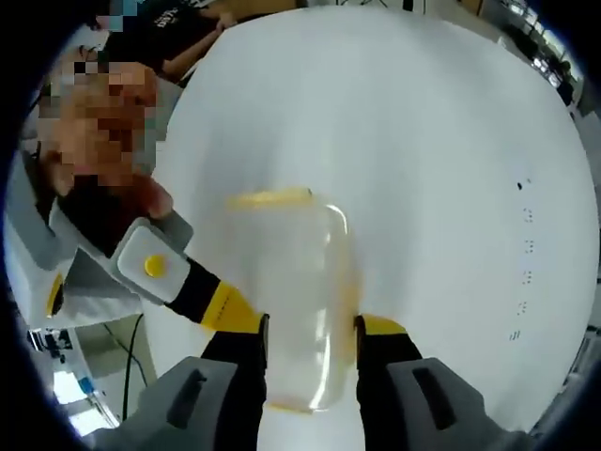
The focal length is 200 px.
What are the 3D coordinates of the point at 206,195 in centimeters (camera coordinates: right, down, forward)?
(-13.1, -4.2, 23.1)

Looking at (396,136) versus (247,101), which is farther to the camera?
(247,101)

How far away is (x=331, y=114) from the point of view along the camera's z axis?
20.9cm

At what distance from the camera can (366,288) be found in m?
0.184

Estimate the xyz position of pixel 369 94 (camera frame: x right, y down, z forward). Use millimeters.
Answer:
(79, -172, 204)

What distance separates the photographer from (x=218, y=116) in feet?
0.808

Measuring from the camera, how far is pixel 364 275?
0.609 feet

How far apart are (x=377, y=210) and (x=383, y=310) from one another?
10.1cm

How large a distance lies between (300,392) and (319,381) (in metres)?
0.033

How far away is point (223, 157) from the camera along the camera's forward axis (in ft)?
0.763

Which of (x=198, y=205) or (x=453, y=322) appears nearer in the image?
(x=453, y=322)

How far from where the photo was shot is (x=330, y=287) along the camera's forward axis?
0.626 ft

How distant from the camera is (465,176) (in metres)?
0.172

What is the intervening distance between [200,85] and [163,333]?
0.455 meters

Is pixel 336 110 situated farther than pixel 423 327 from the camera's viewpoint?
Yes

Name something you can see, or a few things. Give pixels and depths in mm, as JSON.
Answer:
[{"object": "container", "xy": [291, 301], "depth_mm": 197}]

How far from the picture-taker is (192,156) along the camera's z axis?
0.246m

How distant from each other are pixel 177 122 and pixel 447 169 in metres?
0.425
